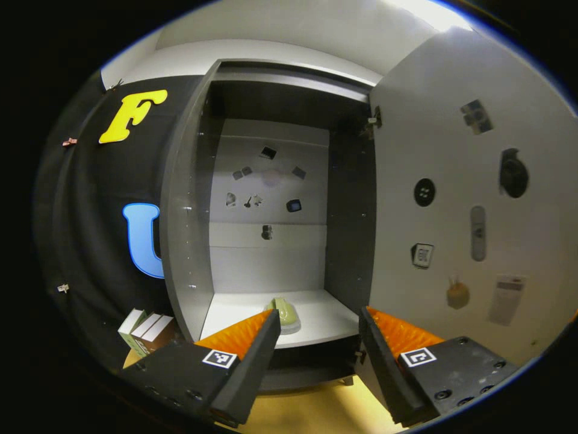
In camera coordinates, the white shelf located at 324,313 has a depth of 418 millimeters.
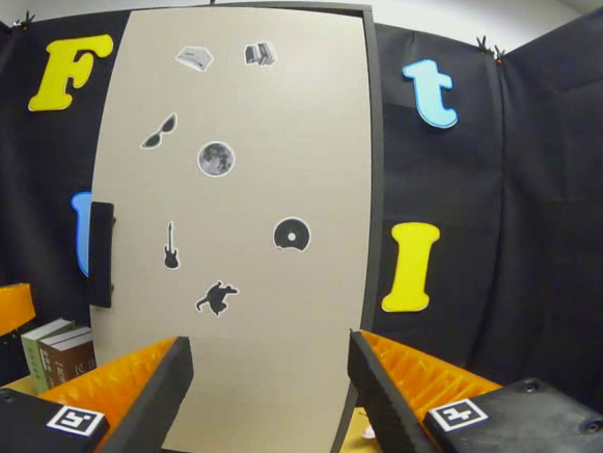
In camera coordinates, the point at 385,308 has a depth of 749 millimeters.
